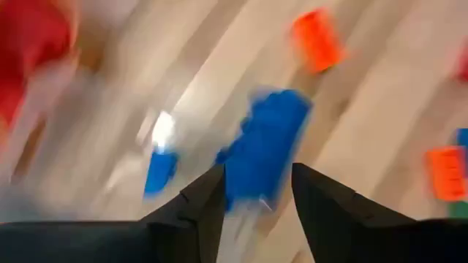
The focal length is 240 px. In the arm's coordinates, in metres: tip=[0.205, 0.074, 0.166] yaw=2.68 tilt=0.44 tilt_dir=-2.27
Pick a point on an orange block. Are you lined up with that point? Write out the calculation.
Orange block: pixel (446, 157)
Spot straight below the gripper: (229, 162)
Offset right in the picture: about 0.271 m
Offset up in the picture: about 0.005 m
Picture right, in the arm's axes = (cos(yaw), sin(yaw)) = (cos(2.68), sin(2.68)) = (-0.895, 0.445)
Picture up, in the arm's axes = (-sin(yaw), cos(yaw)) = (-0.445, -0.895)
Move = offset right * picture right + offset up * picture up = 0.271 * (-0.895, 0.445) + 0.005 * (-0.445, -0.895) = (-0.245, 0.116) m
Goal = tip + move = (0.205, 0.074) + (-0.245, 0.116) = (-0.040, 0.190) m
Distance to move = sqrt((-0.245)^2 + 0.116^2) = 0.271 m
Lined up (within 0.02 m)? 0.271 >= 0.02, so no
